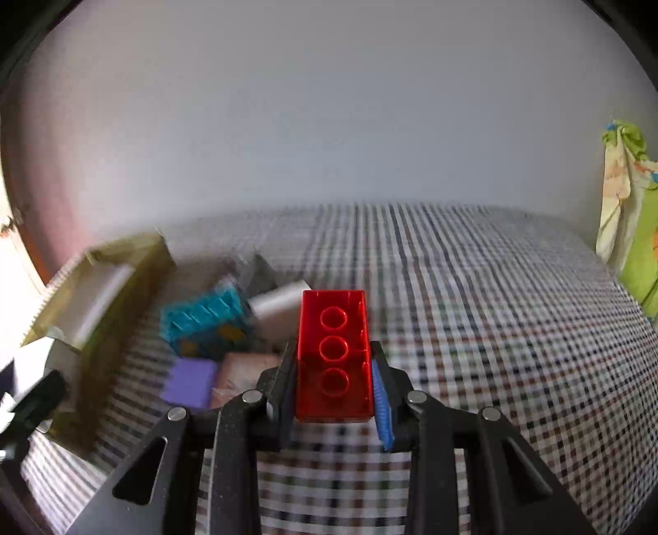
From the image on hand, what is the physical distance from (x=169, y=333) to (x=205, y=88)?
1.254 ft

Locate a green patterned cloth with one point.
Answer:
(633,231)

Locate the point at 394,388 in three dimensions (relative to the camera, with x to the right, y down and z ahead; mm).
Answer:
(22, 37, 80)

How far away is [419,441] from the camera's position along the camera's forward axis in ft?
0.186

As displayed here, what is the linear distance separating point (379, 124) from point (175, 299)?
363mm

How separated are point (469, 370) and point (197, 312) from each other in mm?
205

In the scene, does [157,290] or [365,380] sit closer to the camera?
[365,380]

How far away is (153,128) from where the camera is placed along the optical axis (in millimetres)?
311

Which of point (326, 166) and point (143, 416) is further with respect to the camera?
point (326, 166)

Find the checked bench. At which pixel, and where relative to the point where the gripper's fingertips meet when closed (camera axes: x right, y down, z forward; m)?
[494,329], offset (0.140, 0.006, 0.055)

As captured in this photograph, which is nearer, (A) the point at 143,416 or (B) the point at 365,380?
(B) the point at 365,380

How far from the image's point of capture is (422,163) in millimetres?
358

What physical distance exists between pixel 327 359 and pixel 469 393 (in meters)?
0.115

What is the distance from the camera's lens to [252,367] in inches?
6.08

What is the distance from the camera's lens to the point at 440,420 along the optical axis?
2.47 inches

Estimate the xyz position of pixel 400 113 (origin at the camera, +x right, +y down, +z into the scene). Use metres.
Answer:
(0.103, -0.253, 0.310)

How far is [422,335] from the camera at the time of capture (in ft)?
0.619

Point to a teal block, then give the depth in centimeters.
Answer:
(206,317), 16.3 centimeters

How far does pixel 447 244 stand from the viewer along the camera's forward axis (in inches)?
11.42

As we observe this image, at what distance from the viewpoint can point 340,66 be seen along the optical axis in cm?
26.8

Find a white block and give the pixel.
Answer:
(280, 309)

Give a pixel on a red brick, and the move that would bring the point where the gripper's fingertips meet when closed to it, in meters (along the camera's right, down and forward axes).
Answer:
[333,354], offset (0.000, -0.004, -0.020)
